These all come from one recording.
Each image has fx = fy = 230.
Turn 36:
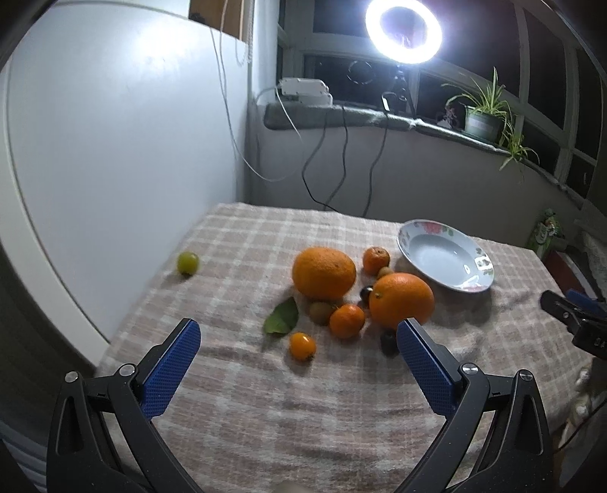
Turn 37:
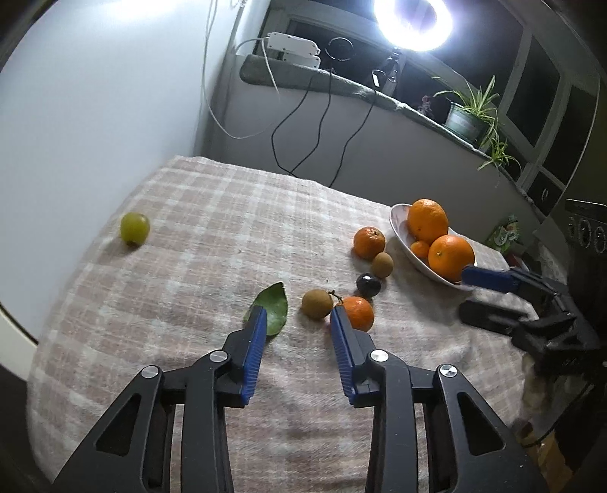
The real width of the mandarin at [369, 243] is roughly 4 centimeters.
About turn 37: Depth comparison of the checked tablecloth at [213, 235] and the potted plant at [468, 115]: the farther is the potted plant.
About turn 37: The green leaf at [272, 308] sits 19 centimeters from the camera.
